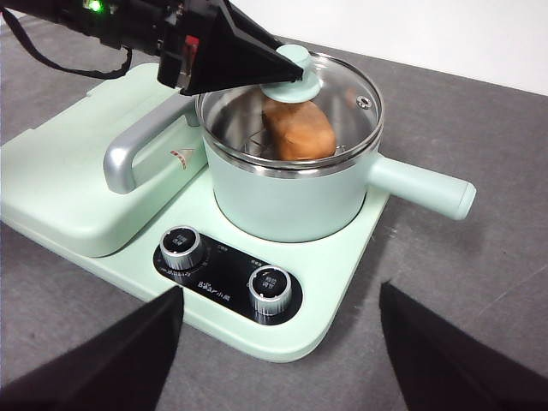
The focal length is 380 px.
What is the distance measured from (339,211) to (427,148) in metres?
0.255

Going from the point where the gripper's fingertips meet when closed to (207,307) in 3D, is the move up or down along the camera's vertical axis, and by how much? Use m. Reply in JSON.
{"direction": "down", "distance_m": 0.051}

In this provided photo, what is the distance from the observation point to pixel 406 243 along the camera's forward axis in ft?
1.363

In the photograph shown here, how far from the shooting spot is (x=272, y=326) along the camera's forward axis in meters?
0.293

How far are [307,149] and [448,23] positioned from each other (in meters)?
0.453

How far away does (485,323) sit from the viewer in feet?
1.160

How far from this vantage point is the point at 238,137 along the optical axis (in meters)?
0.361

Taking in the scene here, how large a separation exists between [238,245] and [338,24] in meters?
0.522

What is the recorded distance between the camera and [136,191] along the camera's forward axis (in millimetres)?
341

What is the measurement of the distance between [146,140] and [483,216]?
14.55 inches

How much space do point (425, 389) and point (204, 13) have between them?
0.246 m

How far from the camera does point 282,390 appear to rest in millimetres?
314

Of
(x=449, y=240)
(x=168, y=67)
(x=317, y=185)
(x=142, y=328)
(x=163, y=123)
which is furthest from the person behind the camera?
(x=449, y=240)

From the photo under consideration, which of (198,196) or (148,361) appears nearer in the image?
(148,361)

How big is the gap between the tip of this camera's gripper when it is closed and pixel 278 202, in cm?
19.0

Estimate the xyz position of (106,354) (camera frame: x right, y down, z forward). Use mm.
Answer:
(-36, 31, 81)

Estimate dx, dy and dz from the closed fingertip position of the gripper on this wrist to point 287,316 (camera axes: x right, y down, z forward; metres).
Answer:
(0.004, 0.057, 0.174)

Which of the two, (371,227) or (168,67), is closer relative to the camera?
(168,67)

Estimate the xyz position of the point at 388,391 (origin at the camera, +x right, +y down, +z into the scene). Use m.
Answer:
(0.087, 0.152, 0.314)

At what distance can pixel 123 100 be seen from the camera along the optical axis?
1.450ft

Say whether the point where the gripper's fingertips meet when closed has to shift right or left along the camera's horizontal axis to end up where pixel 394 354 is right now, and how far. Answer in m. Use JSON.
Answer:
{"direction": "right", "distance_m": 0.031}

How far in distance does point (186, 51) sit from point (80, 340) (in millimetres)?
261

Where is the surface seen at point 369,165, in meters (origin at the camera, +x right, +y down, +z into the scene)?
(0.073, -0.032, 0.317)

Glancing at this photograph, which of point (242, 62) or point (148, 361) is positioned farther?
point (242, 62)

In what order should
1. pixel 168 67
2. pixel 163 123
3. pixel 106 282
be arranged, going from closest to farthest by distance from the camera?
pixel 168 67 → pixel 163 123 → pixel 106 282

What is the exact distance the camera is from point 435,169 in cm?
49.7

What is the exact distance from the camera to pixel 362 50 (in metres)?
0.707
